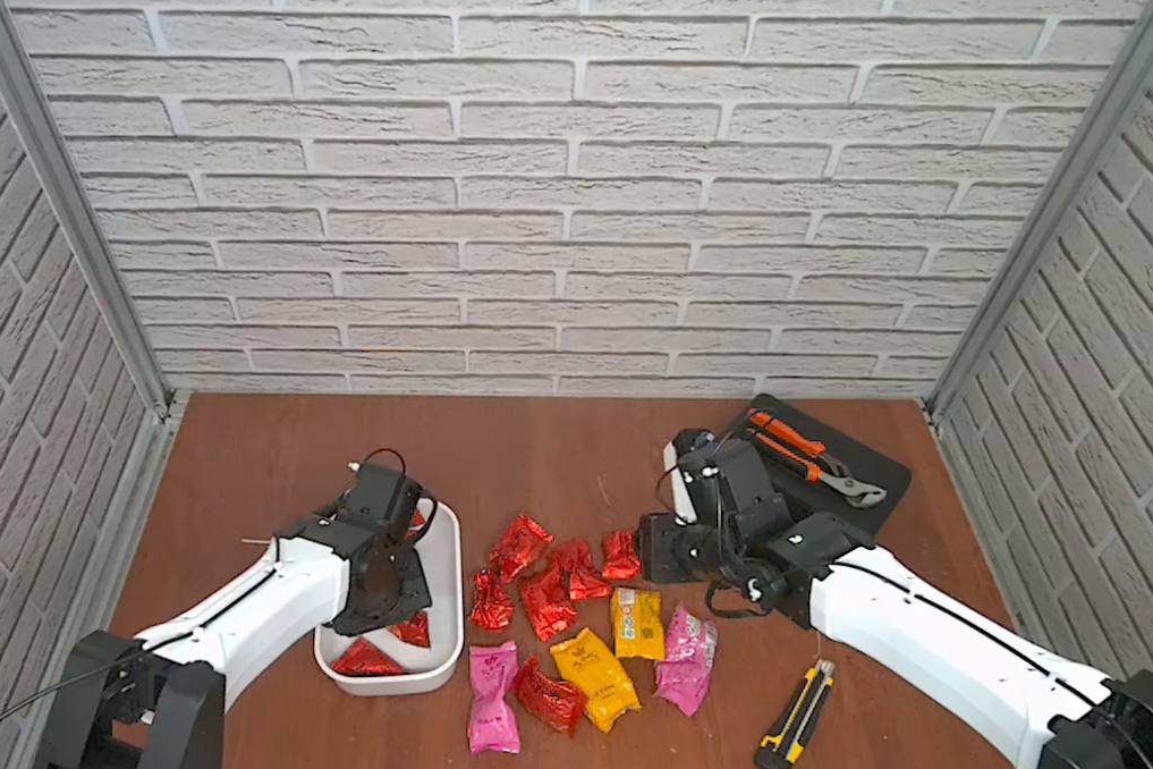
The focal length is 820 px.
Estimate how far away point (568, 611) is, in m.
0.98
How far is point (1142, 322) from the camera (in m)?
0.88
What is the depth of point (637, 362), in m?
1.23
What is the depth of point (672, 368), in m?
1.23
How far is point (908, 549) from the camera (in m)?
1.07
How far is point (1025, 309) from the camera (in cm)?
108.5
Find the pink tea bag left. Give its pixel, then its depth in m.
(493, 715), 0.874 m
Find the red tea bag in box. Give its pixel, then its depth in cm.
(520, 543), 103.6 cm
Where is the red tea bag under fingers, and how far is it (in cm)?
(574, 559), 102.1 cm
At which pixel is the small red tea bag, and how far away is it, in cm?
(561, 707), 89.2 cm
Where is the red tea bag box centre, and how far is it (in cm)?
(545, 596), 98.7 cm
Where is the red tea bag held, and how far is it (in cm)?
(490, 609), 97.9 cm
